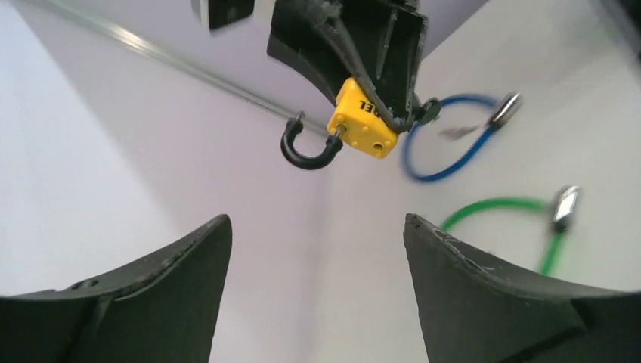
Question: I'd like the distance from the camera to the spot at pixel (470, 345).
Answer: By my estimate, the spot at pixel (470, 345) is 0.086 metres from the camera.

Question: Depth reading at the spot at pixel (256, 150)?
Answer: The distance from the camera to the spot at pixel (256, 150) is 0.936 metres.

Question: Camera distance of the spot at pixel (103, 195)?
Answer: In camera coordinates, the spot at pixel (103, 195) has a depth of 0.682 metres.

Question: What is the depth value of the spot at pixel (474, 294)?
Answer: The camera is separated from the spot at pixel (474, 294) by 0.083 metres.

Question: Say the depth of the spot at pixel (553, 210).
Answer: The image puts the spot at pixel (553, 210) at a depth of 0.401 metres.

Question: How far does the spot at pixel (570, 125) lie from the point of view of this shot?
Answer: The image puts the spot at pixel (570, 125) at a depth of 0.423 metres.

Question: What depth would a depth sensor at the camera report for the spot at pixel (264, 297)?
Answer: Along the camera's viewing axis, the spot at pixel (264, 297) is 0.771 metres out.

